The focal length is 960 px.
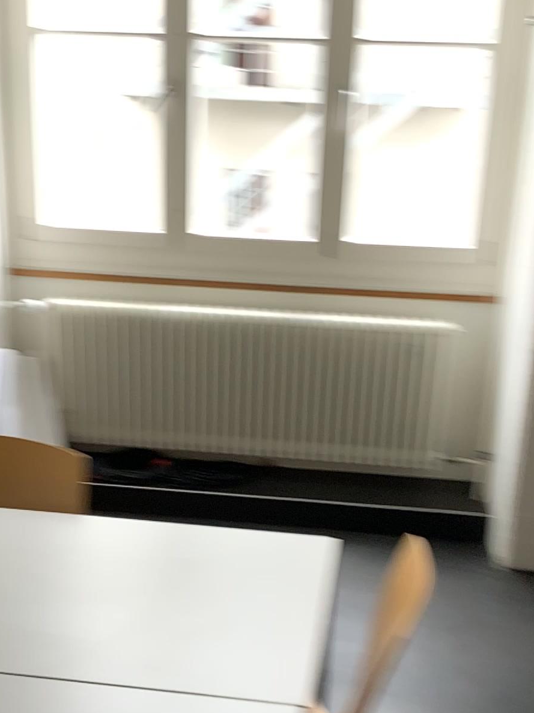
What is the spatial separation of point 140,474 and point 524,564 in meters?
1.58

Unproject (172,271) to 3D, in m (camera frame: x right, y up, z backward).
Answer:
(-0.38, 0.35, -3.93)

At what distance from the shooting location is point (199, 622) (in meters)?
1.64

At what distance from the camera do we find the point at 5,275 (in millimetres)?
3701

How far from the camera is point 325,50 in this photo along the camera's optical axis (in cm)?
367

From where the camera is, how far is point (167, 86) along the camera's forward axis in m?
3.74

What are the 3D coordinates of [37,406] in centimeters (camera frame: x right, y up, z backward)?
(-91, -20, -380)

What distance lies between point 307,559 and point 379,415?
2.02m

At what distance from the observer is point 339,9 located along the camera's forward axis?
363 centimetres

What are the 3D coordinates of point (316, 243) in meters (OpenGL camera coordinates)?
(0.20, 0.44, -3.84)

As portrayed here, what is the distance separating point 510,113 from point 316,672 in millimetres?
2455

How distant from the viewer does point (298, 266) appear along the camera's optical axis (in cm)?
387

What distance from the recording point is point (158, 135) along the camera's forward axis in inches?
149

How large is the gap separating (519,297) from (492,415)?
1.52 ft

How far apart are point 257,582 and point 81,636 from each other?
14.3 inches

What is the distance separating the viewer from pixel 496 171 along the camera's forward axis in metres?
3.56

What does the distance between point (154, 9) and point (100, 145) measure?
0.55 m

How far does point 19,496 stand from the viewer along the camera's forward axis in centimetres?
223
